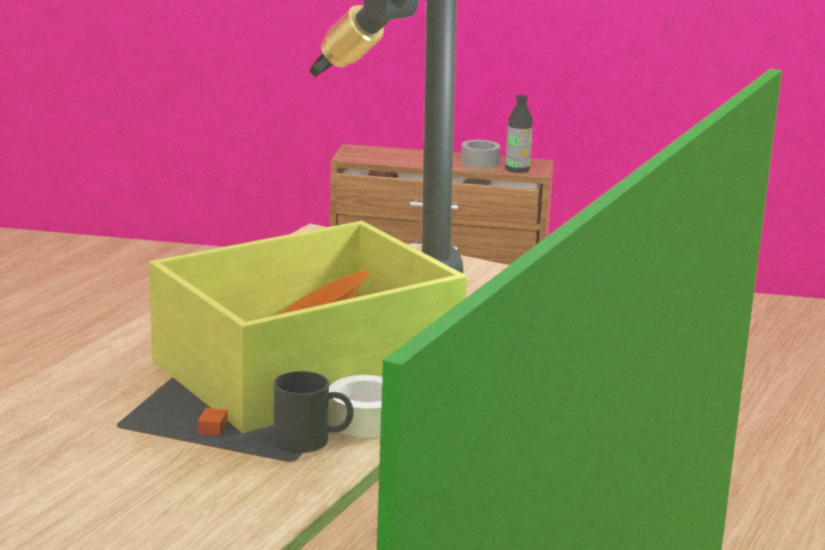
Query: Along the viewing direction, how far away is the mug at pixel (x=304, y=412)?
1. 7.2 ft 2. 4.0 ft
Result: 1
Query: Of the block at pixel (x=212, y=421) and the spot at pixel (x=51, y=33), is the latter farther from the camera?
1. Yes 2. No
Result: 1
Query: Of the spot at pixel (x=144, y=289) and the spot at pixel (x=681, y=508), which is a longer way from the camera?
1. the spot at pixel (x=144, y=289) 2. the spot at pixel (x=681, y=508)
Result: 1
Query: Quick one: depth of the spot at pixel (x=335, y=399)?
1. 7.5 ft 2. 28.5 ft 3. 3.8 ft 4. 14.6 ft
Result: 1
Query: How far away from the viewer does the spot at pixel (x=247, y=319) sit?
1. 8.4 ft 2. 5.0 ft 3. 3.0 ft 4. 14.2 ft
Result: 1
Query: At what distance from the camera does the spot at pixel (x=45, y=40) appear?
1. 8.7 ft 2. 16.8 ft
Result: 2
